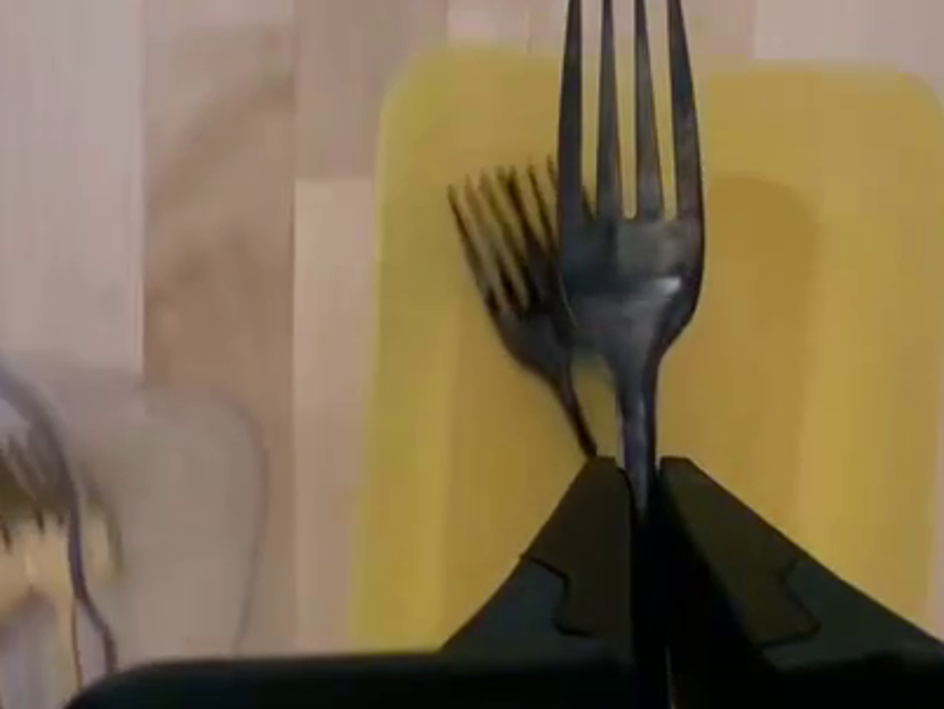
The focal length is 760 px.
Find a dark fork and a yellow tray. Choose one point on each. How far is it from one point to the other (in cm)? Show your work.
Dark fork: pixel (630, 254), depth ≈ 11.3 cm
Yellow tray: pixel (806, 360), depth ≈ 23.4 cm
Gap across the image ≈ 6.7 cm
Depth gap = 23.4 − 11.3 = 12.1 cm
Straight-line distance = √(gap across the image² + depth gap²) = √(6.7² + 12.1²) = 13.8 cm
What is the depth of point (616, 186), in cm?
11.7
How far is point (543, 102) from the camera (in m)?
0.24
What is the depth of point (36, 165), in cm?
23.9
